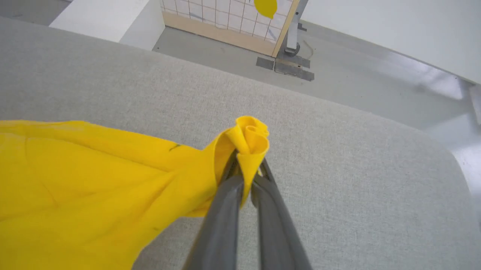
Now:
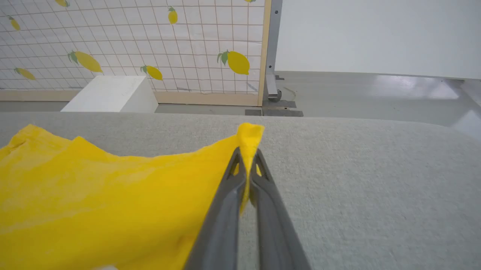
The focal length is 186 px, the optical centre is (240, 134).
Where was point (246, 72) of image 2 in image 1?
[271, 16]
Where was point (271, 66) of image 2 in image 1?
[298, 13]
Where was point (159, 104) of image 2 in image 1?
[166, 27]
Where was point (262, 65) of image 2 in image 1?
[291, 12]
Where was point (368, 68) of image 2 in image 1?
[394, 45]
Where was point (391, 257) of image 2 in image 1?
[354, 234]
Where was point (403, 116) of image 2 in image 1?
[404, 103]
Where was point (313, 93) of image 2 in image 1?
[330, 56]
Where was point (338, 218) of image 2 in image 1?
[327, 201]
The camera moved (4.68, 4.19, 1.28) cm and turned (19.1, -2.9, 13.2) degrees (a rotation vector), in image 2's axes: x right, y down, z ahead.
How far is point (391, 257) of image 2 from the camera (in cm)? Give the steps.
Match in image 1: (354, 234)
Lens distortion: too large to triangulate
Depth: about 14.0 cm
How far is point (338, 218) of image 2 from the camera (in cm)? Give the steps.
Match in image 1: (327, 201)
Lens distortion: small
Corrected for the turn = (327, 201) rotated by (-19.1, 2.9, -13.2) degrees = (381, 257)
Disparity in x = 381 - 338 = 43 px
Pixels from centre = 381 - 240 = 141 px
Depth = (focal length * move right - pixels from centre * move ahead) / disparity = (186 * 4.68 - 141 * 1.28) / 43 = (870.48 - 180.48) / 43 = 690 / 43 = 16.0 cm
